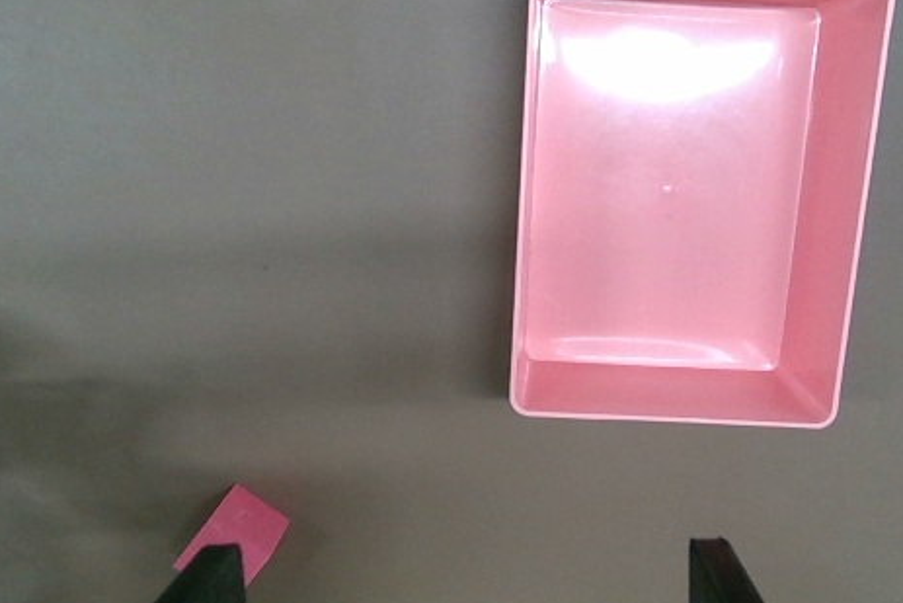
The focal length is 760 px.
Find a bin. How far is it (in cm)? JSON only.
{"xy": [857, 196], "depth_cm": 51.8}
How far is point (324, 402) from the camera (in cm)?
65.7
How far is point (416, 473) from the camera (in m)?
0.670
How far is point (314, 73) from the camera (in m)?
0.603
